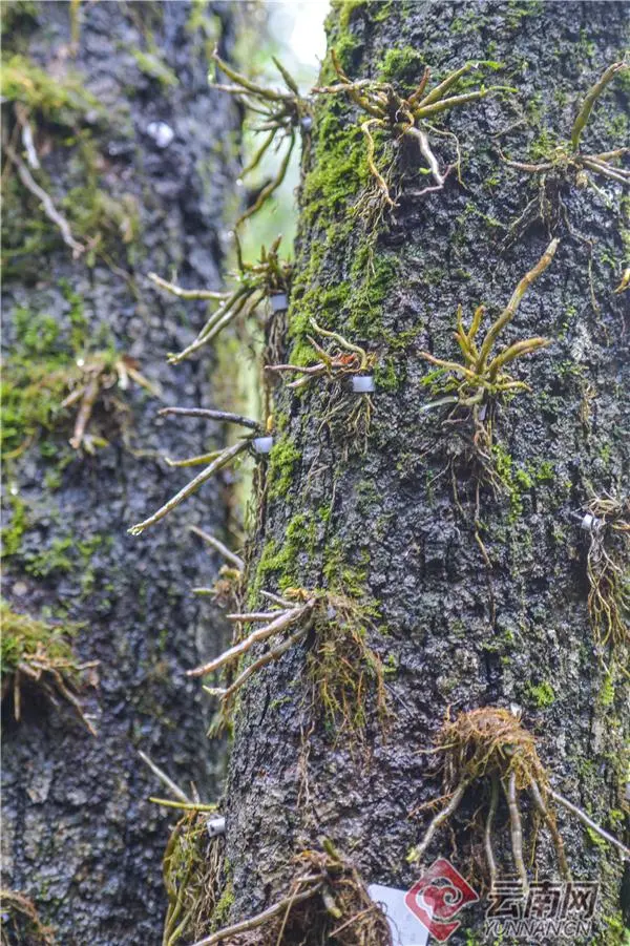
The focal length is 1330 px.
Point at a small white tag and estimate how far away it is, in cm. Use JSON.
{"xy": [399, 916], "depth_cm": 91.5}
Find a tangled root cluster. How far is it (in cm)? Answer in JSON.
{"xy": [495, 770], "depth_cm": 92.0}
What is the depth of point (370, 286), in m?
1.037
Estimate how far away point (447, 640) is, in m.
0.963
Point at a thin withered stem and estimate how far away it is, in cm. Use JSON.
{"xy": [259, 917], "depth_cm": 90.3}
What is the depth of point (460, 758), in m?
0.927
